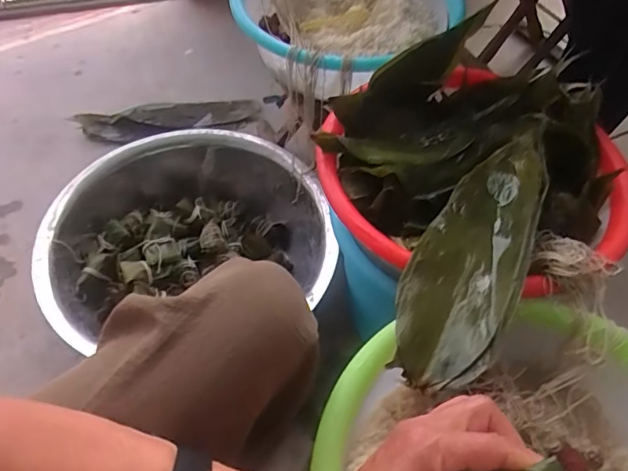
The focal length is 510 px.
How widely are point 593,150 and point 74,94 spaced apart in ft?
3.889

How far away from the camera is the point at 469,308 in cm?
47.0

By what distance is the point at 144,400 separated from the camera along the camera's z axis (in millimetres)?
326

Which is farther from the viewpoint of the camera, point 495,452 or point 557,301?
point 557,301

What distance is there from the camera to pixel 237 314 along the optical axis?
1.154 feet

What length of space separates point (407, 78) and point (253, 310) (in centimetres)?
50.4

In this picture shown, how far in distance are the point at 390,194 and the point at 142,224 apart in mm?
512

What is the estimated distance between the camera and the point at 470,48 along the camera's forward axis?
1.427m

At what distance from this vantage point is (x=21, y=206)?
1032 mm

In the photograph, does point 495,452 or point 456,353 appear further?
point 456,353

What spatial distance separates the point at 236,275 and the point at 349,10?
0.804 metres

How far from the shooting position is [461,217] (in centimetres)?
56.0

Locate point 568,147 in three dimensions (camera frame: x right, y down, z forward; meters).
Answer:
(0.327, -0.113, 0.652)

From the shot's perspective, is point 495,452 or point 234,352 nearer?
point 495,452

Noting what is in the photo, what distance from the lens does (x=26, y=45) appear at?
1.454 m

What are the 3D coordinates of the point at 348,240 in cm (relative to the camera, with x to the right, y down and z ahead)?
(4.9, 0.7, 72.0)

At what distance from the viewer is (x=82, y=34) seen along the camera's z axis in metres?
1.446

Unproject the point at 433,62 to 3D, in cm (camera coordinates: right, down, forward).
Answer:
(17.4, -25.1, 73.7)

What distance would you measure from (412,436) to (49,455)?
0.194 metres

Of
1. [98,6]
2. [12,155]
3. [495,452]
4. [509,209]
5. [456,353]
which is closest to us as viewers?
[495,452]

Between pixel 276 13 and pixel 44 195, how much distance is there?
0.612 meters

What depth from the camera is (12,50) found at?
1444 millimetres

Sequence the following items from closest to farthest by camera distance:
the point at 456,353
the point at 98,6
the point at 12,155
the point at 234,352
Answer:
the point at 234,352, the point at 456,353, the point at 12,155, the point at 98,6
